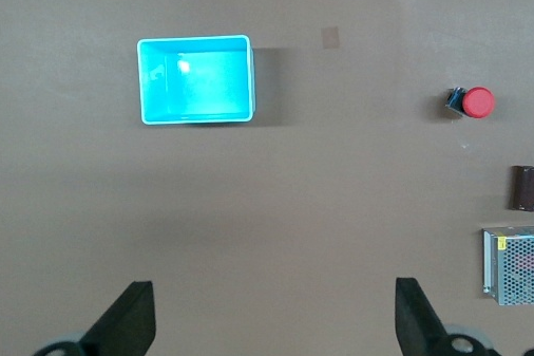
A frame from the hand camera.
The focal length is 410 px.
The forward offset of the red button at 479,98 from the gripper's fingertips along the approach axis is 34.5 cm.
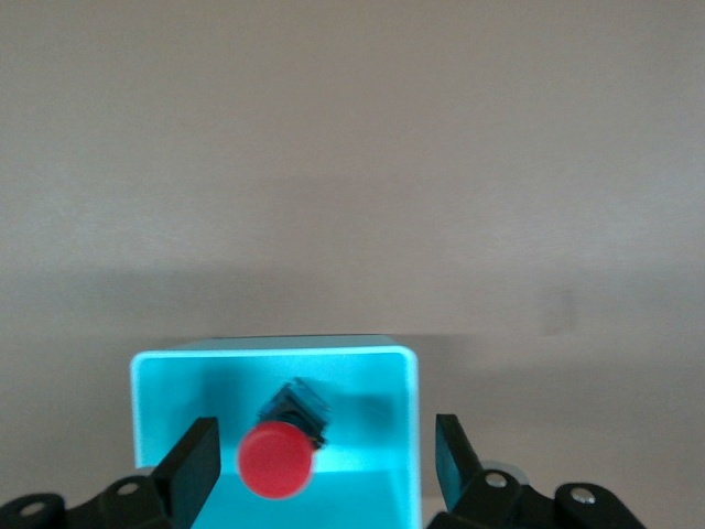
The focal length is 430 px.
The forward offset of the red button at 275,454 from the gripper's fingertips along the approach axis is 3.9 cm.
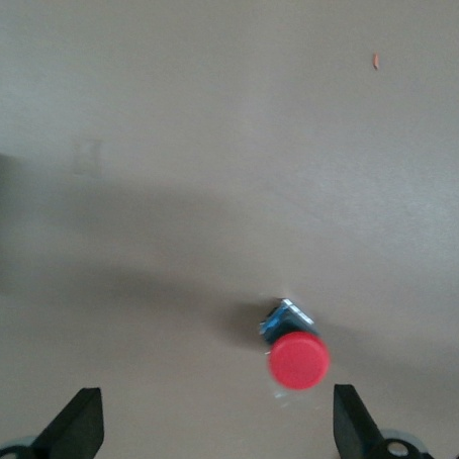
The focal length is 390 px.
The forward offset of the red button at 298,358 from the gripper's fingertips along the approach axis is 8.3 cm.
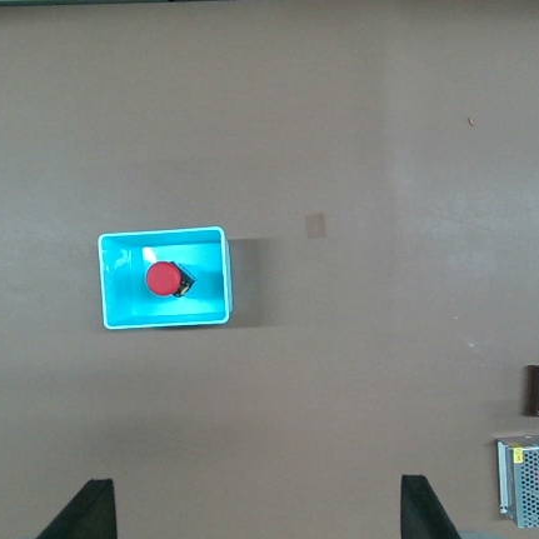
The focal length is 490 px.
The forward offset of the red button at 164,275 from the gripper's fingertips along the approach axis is 37.8 cm.
